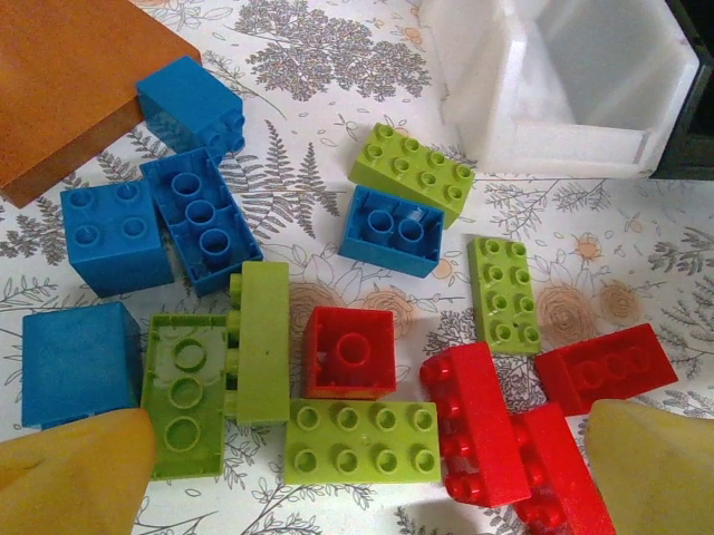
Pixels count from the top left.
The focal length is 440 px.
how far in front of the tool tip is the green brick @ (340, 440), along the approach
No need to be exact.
6 centimetres

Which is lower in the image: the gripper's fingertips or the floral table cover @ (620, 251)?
The gripper's fingertips

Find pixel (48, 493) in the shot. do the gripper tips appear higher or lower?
Higher

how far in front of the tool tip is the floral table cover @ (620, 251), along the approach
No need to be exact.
19 centimetres

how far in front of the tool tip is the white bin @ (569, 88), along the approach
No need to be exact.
28 centimetres

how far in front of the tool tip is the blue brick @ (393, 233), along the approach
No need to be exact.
14 centimetres

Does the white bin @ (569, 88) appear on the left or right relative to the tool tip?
Right

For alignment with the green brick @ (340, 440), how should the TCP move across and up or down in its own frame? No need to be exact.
Left 1 centimetre and down 6 centimetres

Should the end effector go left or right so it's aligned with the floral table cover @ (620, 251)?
Right

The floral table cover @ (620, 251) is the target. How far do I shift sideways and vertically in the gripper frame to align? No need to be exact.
Right 16 centimetres and down 4 centimetres

